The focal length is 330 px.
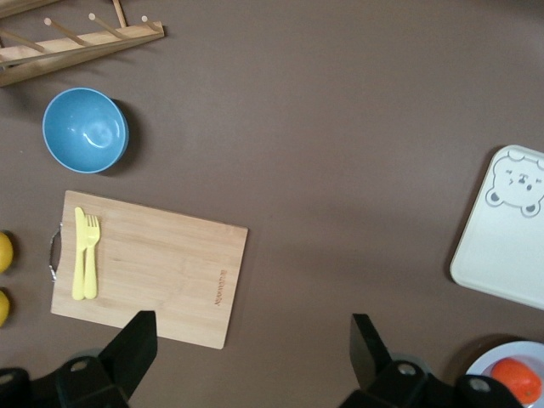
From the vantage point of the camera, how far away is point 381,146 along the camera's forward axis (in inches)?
22.75

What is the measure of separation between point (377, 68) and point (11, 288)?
77.8cm

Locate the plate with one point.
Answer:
(481, 370)

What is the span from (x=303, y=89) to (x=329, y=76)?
1.95 inches

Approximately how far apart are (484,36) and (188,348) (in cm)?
76.7

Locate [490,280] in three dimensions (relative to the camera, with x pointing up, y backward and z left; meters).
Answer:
(-0.134, -0.606, -0.401)

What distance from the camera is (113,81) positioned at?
563 mm

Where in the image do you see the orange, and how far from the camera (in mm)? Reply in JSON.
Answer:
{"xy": [516, 380], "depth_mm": 591}

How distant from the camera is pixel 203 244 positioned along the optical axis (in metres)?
0.589

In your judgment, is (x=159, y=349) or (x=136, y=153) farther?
(x=159, y=349)

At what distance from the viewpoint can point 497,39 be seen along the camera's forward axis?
552 millimetres

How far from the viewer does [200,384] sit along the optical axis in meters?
0.641

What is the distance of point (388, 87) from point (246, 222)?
34.0 centimetres

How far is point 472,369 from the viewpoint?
61.6 cm

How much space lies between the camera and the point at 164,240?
0.588 metres

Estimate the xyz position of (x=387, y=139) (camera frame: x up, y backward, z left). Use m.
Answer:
(0.119, -0.576, -0.197)

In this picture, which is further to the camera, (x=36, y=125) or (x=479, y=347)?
(x=479, y=347)

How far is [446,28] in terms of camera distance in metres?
0.550
